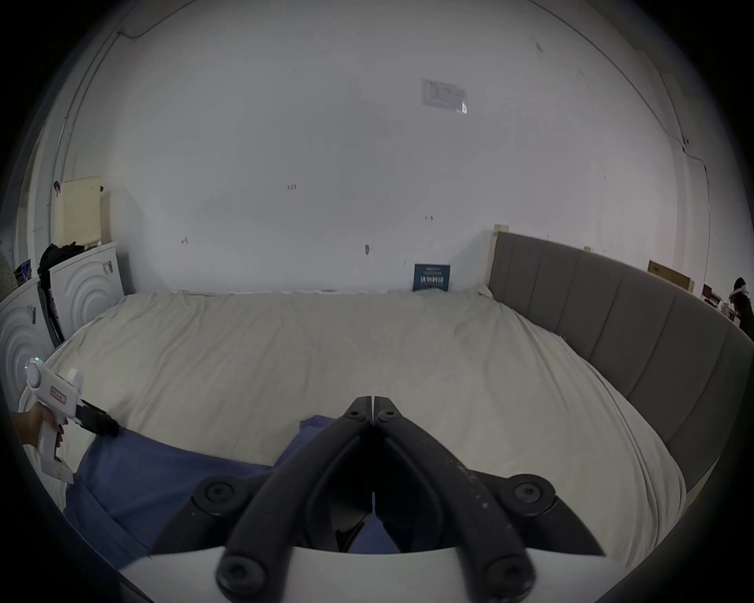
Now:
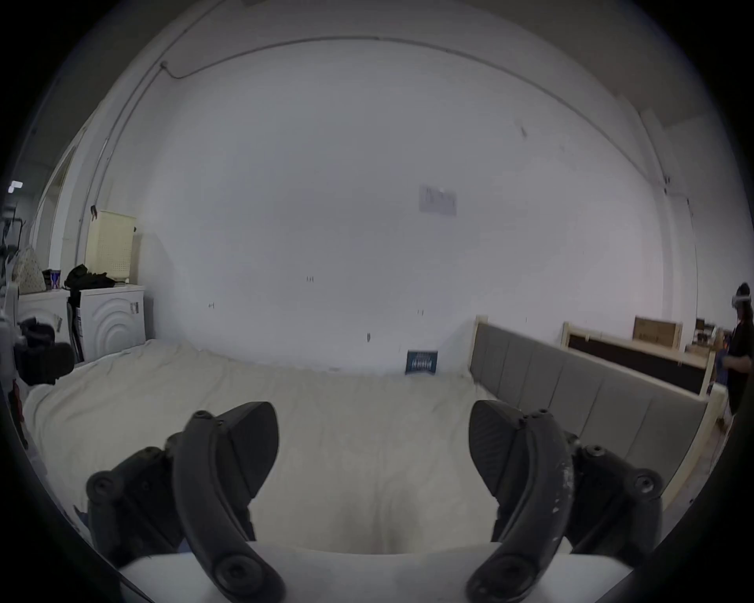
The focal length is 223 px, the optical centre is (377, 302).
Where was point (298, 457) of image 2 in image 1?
[273, 411]
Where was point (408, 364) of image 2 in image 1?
[416, 280]
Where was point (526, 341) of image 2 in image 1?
[565, 249]
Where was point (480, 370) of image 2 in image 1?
[502, 286]
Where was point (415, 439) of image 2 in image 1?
[438, 372]
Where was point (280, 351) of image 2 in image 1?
[264, 276]
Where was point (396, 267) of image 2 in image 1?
[396, 164]
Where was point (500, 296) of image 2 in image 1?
[520, 205]
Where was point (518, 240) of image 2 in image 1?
[538, 146]
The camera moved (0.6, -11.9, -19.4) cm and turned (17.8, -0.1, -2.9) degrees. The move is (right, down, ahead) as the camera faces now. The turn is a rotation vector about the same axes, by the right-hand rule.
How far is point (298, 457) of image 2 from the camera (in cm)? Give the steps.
Match in image 1: (273, 411)
Lens distortion: too large to triangulate
Estimated depth ≈ 45.6 cm
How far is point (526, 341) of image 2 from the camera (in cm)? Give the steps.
Match in image 1: (565, 249)
Lens distortion: too large to triangulate
Estimated depth ≈ 71.5 cm
